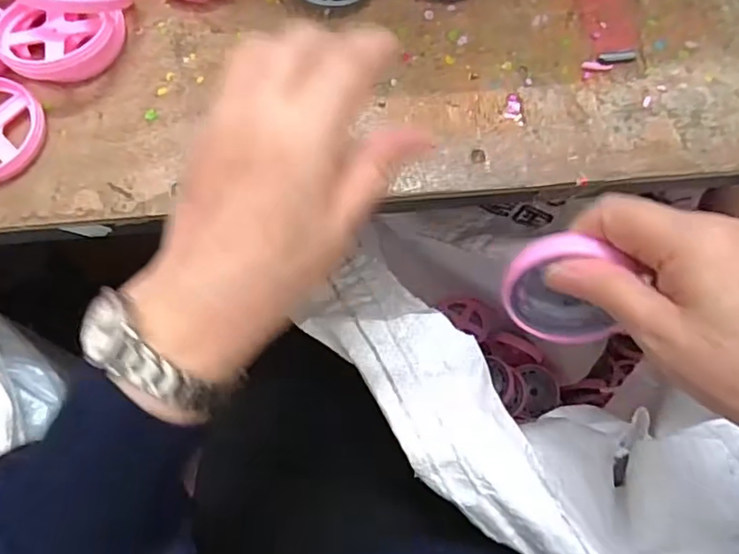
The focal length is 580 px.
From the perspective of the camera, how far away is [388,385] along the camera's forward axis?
0.36m

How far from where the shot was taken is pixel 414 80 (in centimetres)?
33.4

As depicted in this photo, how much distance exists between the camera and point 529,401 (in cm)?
72.3

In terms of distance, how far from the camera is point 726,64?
0.34 meters

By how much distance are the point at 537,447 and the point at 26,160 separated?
0.35 m

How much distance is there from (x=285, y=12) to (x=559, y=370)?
0.56 meters

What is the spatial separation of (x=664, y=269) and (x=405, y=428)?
165 millimetres

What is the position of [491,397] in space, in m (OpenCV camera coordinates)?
(0.070, 0.068, 0.346)

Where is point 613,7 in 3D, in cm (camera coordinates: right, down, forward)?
(14.9, -16.5, 35.4)

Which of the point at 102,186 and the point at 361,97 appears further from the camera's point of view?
the point at 102,186

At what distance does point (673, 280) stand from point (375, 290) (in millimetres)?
205

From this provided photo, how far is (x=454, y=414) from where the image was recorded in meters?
0.35

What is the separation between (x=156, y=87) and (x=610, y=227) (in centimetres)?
25.8

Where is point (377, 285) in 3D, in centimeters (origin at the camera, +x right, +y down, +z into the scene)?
(0.5, 0.5, 41.6)

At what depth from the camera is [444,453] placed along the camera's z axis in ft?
1.10

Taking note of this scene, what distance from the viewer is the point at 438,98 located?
33.1cm

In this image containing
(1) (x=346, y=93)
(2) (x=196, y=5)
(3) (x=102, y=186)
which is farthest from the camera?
(2) (x=196, y=5)

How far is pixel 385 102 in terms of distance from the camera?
1.080 ft

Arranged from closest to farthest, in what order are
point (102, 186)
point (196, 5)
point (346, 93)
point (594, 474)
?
point (346, 93)
point (102, 186)
point (196, 5)
point (594, 474)

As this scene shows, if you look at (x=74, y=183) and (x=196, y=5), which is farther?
(x=196, y=5)

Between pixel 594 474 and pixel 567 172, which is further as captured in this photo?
pixel 594 474

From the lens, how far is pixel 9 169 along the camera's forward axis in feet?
1.01

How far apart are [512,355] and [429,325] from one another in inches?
15.22
